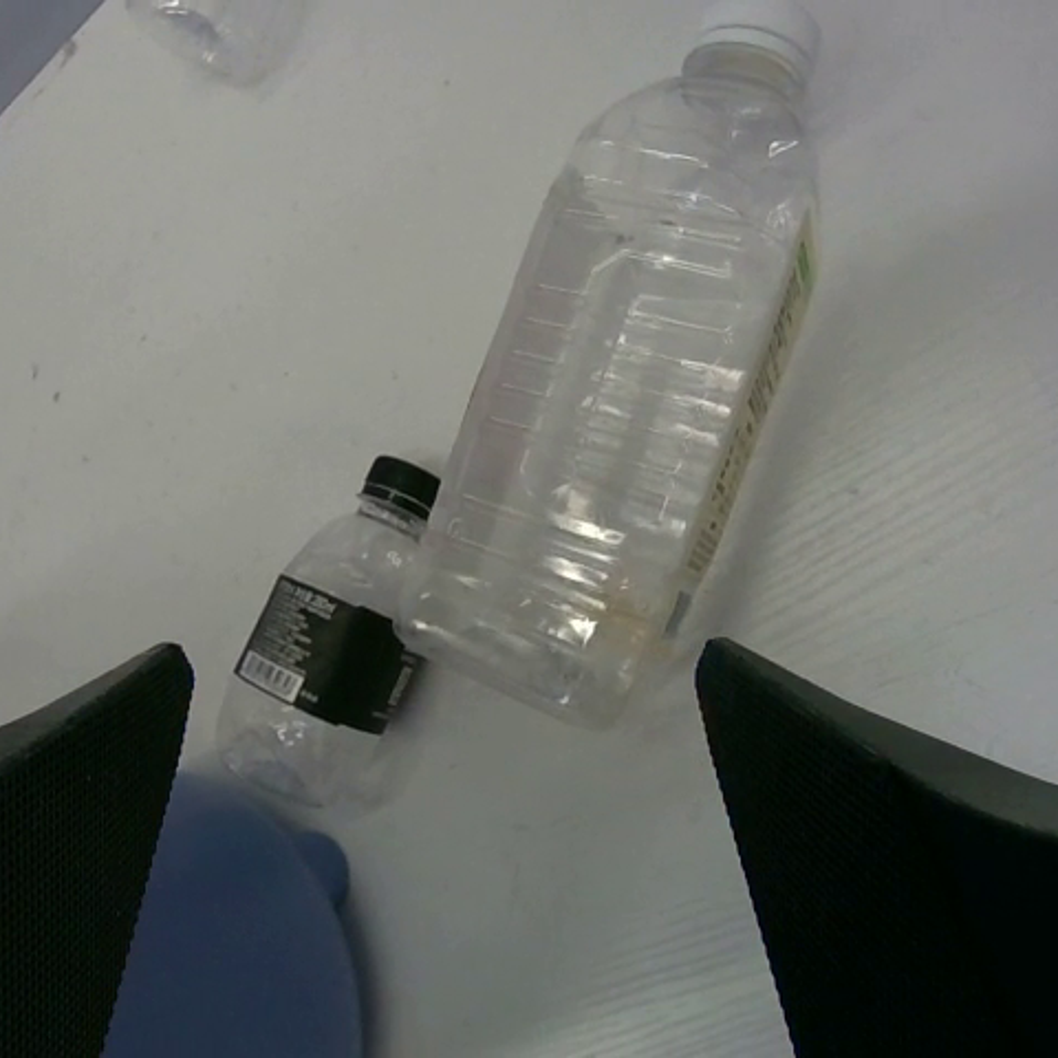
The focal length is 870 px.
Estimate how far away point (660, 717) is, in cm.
30.9
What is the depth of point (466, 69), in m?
0.380
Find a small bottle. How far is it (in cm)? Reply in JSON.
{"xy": [325, 671], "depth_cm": 31.0}
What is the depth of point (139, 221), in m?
0.470
